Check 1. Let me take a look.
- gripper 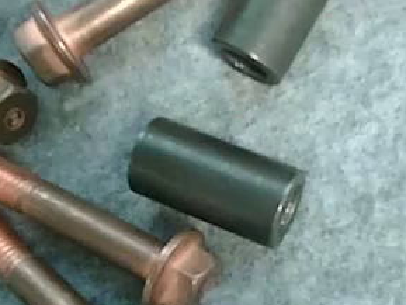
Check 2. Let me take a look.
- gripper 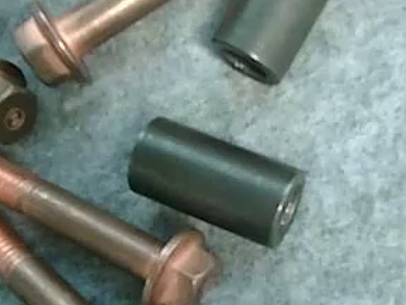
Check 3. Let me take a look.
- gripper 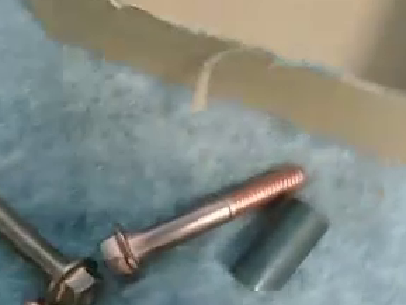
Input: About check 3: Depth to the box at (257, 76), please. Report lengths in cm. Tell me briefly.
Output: About 20.8 cm.
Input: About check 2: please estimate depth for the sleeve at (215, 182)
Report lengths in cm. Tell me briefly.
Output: About 12.4 cm.
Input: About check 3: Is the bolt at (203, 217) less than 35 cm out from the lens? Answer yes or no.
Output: yes
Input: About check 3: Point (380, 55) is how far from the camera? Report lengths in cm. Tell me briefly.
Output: I'd say 23.8 cm.
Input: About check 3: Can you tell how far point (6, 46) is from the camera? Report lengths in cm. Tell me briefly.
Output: Roughly 25.9 cm.
